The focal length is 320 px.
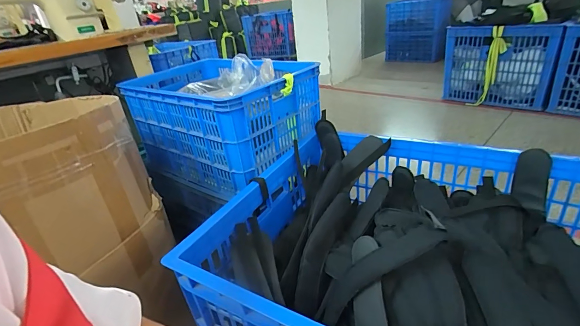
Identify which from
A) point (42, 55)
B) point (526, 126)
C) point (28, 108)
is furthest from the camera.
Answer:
point (526, 126)

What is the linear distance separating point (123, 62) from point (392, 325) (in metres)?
1.306

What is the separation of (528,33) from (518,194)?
1423 mm

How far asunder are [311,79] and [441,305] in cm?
67.4

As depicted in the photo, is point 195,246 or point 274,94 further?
point 274,94

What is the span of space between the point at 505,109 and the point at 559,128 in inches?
11.00

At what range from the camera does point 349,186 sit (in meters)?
0.934

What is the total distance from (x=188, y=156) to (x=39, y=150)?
48.0 cm

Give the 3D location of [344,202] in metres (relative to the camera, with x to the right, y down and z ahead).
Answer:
(0.142, 0.103, 0.823)

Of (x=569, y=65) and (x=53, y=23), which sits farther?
(x=569, y=65)

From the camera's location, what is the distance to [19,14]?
2124 mm

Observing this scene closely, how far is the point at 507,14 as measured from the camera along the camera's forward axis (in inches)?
73.73

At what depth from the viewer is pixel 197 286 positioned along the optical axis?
1.808ft

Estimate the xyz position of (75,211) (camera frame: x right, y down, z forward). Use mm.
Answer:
(-380, 87, 563)

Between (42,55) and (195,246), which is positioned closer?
(195,246)

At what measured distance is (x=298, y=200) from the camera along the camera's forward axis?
3.080 ft

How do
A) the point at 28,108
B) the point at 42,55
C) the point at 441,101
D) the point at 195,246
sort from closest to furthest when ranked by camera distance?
1. the point at 195,246
2. the point at 28,108
3. the point at 42,55
4. the point at 441,101

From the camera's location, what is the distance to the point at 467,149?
0.790m

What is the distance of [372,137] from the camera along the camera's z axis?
0.901 metres

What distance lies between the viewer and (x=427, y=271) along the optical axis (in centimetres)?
65.6

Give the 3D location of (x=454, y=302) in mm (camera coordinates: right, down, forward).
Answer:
(322, 273, 621)

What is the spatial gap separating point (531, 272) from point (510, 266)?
0.266ft

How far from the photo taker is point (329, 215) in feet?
2.612
